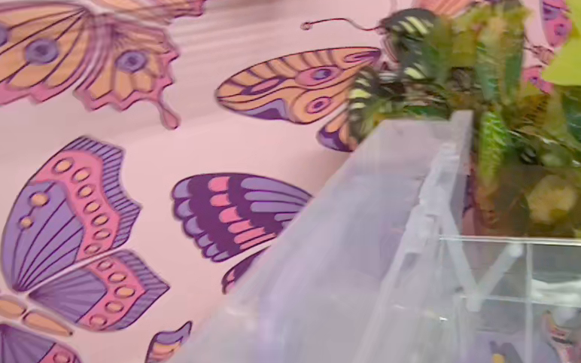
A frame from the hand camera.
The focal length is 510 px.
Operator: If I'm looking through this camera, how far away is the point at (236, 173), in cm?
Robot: Roughly 53.1cm.
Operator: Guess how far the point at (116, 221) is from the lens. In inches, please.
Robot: The point at (116, 221) sits about 19.8in away.
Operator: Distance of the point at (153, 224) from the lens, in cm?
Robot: 51.4cm or so.
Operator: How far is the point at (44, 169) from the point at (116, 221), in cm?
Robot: roughly 7.3cm
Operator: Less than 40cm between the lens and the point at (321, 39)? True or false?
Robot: false
